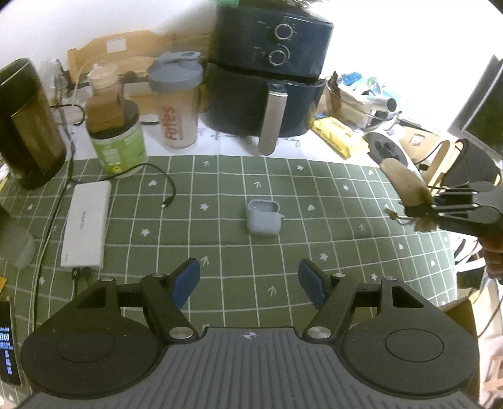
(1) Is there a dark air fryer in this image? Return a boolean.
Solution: true
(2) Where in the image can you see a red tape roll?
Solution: I can't tell, because I don't see any red tape roll.
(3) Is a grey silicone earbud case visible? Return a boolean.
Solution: true
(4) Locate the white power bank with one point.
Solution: (86, 225)
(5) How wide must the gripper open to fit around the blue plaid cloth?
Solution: I don't see a blue plaid cloth.
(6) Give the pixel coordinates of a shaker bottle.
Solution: (178, 104)
